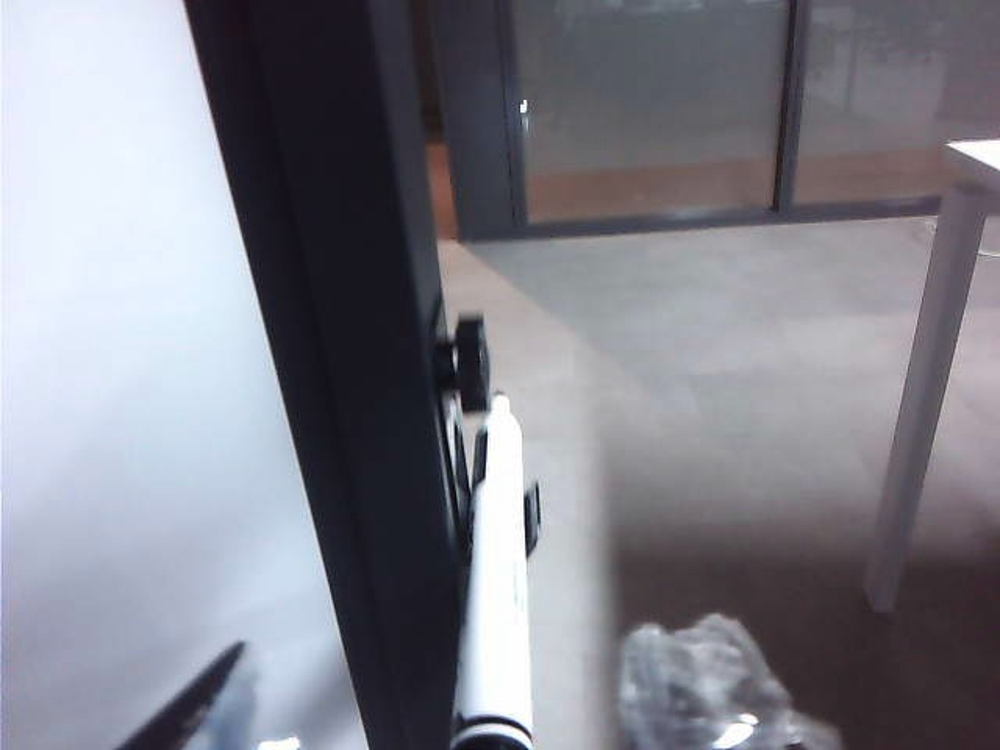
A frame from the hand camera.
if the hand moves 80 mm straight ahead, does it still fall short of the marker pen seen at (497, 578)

No.

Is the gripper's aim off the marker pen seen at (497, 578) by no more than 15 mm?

No.

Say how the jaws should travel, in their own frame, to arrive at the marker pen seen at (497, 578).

6 mm right, 35 mm down, 44 mm forward.

